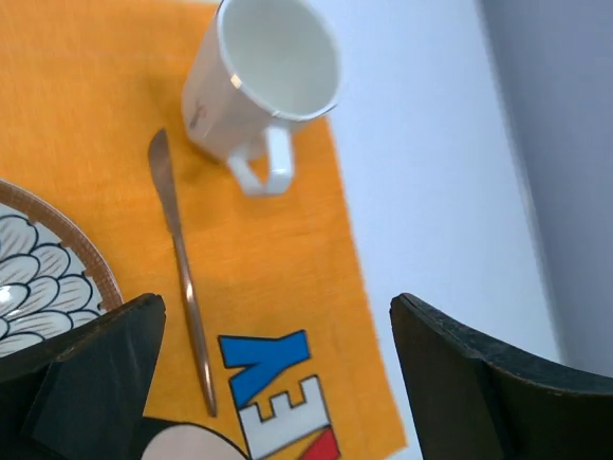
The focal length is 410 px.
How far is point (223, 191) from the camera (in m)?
0.320
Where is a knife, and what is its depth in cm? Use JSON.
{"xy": [181, 263], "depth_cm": 29.5}
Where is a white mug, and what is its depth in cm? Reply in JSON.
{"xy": [270, 78], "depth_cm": 26.8}
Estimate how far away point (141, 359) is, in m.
0.128
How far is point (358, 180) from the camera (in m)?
0.392
